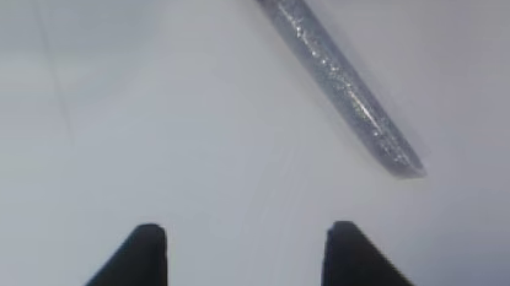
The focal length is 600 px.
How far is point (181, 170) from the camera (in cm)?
24.6
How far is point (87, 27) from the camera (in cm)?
22.8
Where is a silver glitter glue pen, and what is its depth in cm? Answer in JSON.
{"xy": [285, 6], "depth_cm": 22.5}
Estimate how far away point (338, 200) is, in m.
0.26
